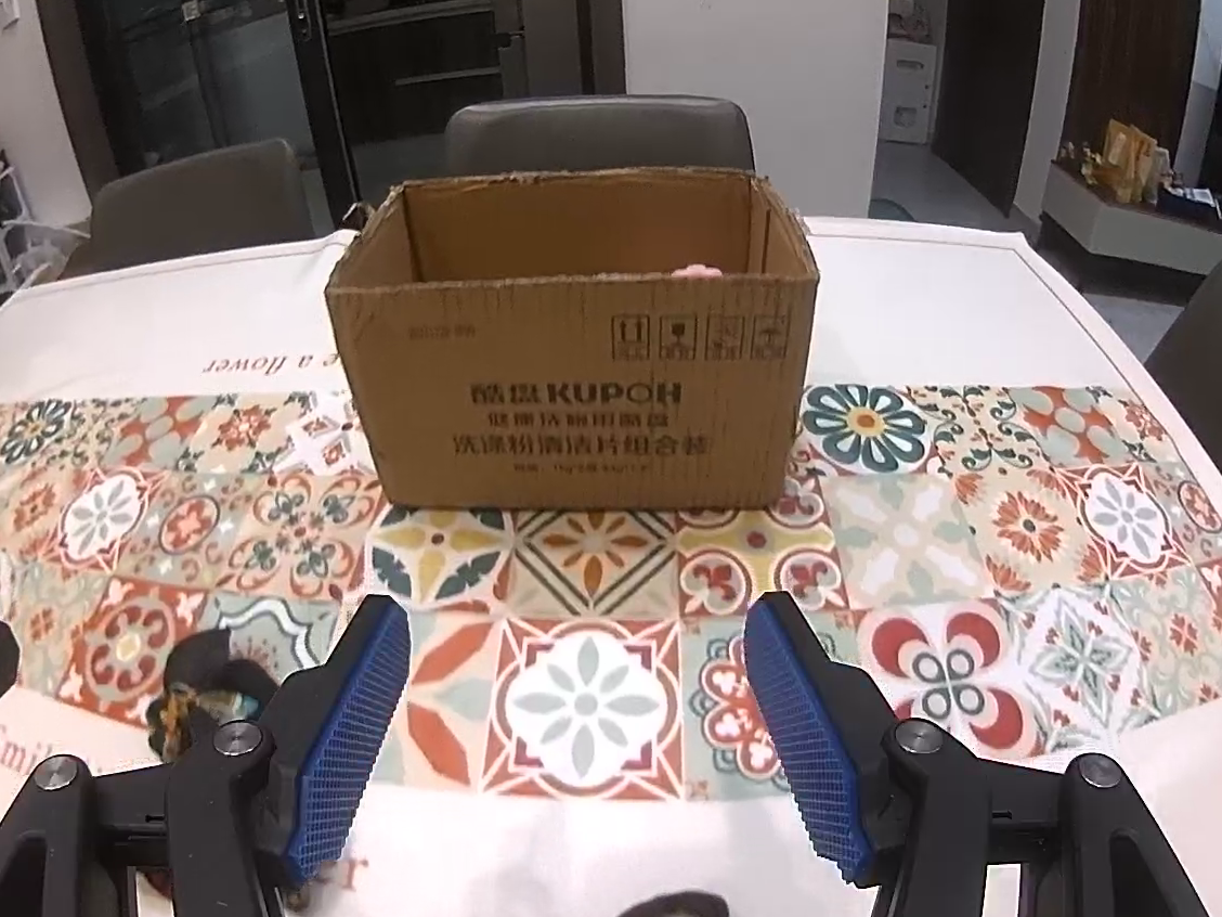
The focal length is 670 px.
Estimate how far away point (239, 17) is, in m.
1.309
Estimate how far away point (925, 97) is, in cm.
290.2
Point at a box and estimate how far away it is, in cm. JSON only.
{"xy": [520, 340], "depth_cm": 30.3}
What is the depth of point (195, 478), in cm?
42.9
